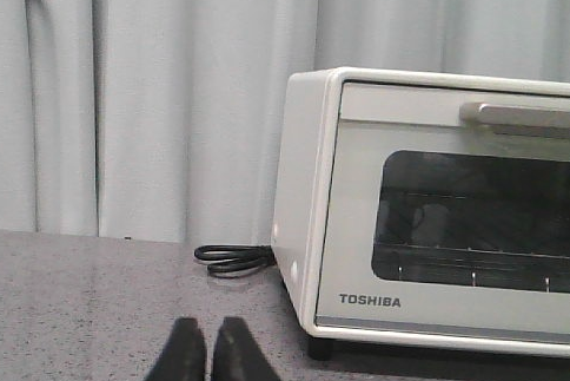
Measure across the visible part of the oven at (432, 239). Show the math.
True span ≈ 17.2 cm
Edges: (425, 345), (444, 75)
Span in pixels = √((444 − 425)² + (345 − 75)²) = 271 px
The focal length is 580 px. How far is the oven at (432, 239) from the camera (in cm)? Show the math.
Depth = focal length × true span ÷ span in pixels = 580 × 17.2 ÷ 271 = 36.8 cm
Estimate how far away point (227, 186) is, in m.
0.71
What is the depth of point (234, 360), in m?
0.09
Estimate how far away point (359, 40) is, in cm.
67.9
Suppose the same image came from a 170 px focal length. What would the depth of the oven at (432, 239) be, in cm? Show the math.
Depth = focal length × true span ÷ span in pixels = 170 × 17.2 ÷ 271 = 10.8 cm
